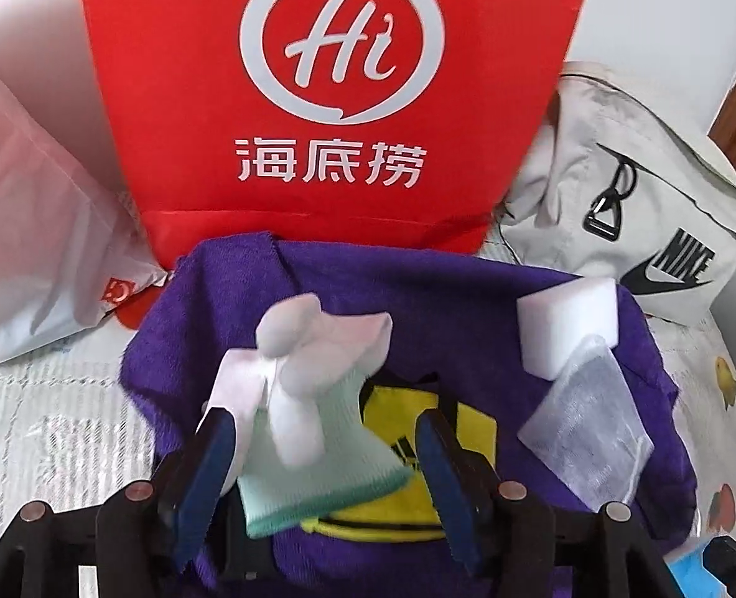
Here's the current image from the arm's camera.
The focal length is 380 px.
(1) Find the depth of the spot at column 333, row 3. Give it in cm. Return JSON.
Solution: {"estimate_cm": 11.7}
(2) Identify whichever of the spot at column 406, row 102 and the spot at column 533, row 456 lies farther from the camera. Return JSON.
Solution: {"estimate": "spot at column 533, row 456"}
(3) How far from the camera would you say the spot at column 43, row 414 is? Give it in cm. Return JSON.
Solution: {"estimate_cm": 15.8}
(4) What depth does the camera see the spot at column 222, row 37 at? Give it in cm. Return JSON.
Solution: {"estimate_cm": 12.2}
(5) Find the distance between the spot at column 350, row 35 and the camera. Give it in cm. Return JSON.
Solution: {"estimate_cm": 13.0}
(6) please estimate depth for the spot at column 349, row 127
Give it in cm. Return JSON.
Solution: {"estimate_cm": 16.9}
